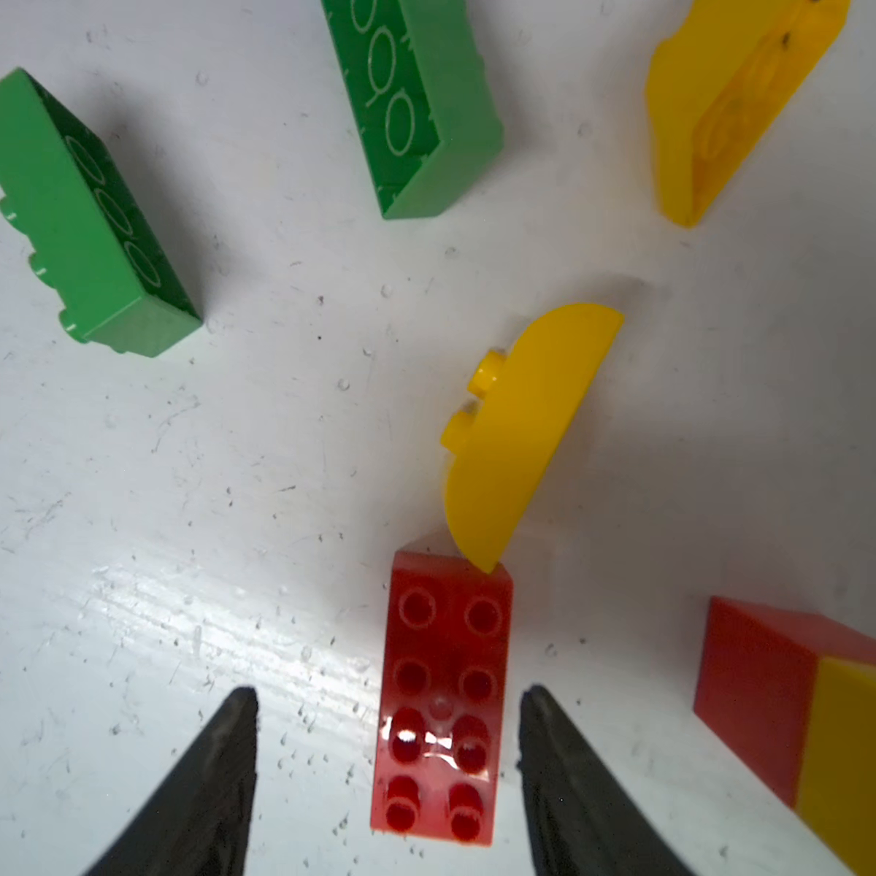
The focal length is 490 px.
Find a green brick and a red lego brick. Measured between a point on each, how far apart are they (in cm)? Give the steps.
Green brick: pixel (404, 47), depth: about 11.8 cm
Red lego brick: pixel (448, 604), depth: about 11.7 cm
Gap across the image: about 12.5 cm
Depth gap = 11.8 - 11.7 = 0.1 cm
Distance = sqrt(gap across the image^2 + depth gap^2) = sqrt(12.5^2 + 0.1^2) = 12.5 cm
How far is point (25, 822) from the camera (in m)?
0.15
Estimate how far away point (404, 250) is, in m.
0.15
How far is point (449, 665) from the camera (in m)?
0.12
